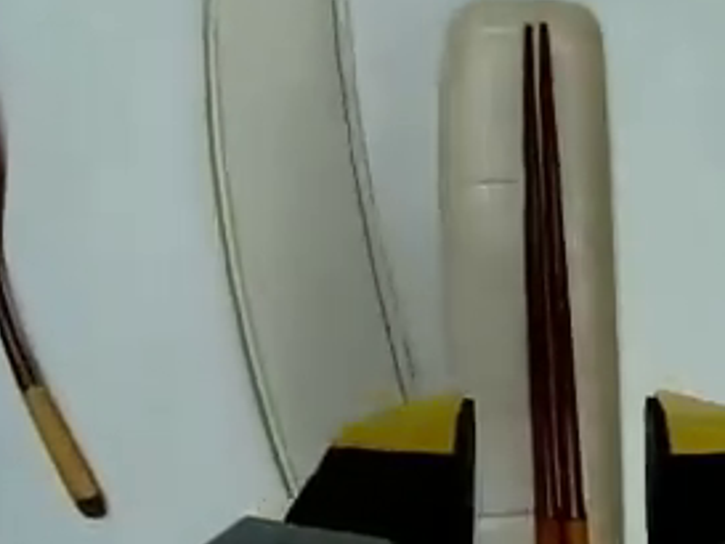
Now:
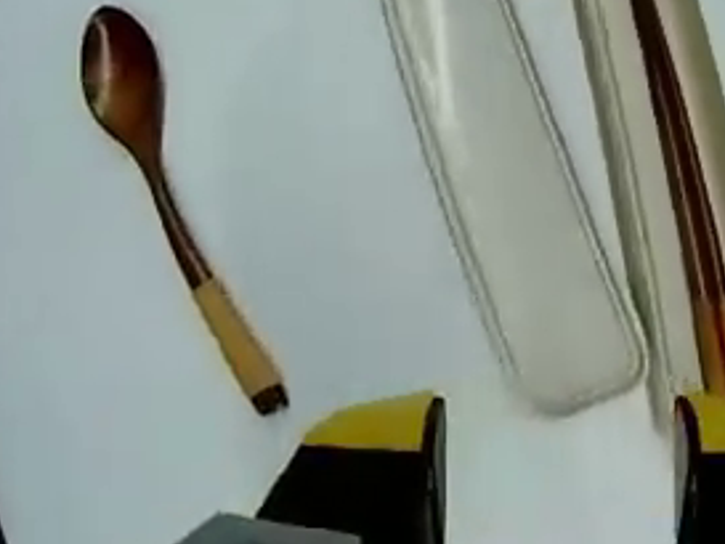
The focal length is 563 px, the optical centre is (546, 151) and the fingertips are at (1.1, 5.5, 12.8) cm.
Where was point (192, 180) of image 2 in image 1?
[22, 277]
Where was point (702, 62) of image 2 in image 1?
[596, 175]
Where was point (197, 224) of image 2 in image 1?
[28, 324]
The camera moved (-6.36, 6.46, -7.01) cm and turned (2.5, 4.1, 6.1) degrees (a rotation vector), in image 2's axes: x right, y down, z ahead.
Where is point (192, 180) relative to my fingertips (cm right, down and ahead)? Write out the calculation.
In image 1: (22, 277)
Lens distortion: too large to triangulate
Estimated depth ~ 19.7 cm
Right of the camera ~ -14.4 cm
Down from the camera ~ 1.2 cm
Offset = (right, down, depth) - fingertips = (-14.4, 1.2, 19.7) - (1.1, 5.5, 12.8) = (-15.5, -4.3, 6.9) cm
Between the fingers? no
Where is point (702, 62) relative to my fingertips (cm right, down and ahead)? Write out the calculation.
In image 1: (596, 175)
Lens distortion: small
With the camera's turn undone = (596, 175) rotated by (-2.5, -4.1, -6.1) degrees = (559, 196)
Shift in x = 559 - 702 = -143 px
Pixels from centre = 559 - 546 = 13 px
Depth = (focal length * move right - pixels from centre * move ahead) / shift = (563 * (-6.36) - 13 * (-7.01)) / (-143) = (-3580.68 - (-91.13)) / (-143) = -3489.55 / (-143) = 24.4 cm
Right of the camera ~ 7.0 cm
Down from the camera ~ -4.0 cm
Offset = (right, down, depth) - fingertips = (7.0, -4.0, 24.4) - (1.1, 5.5, 12.8) = (5.9, -9.5, 11.6) cm
Between the fingers? no
